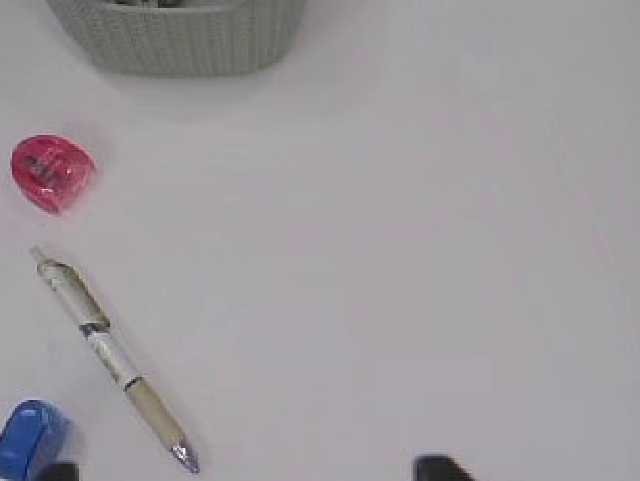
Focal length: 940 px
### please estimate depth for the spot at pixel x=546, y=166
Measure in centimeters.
Around 52.2 centimeters.

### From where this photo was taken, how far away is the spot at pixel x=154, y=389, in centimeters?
I'd estimate 46.7 centimeters.

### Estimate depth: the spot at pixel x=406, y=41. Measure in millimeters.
Looks like 555 millimeters.

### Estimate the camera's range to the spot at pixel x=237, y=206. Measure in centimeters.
It's 51.0 centimeters away.

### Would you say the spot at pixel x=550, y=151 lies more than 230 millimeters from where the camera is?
yes

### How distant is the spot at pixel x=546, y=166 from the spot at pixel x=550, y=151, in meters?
The distance is about 0.010 meters.

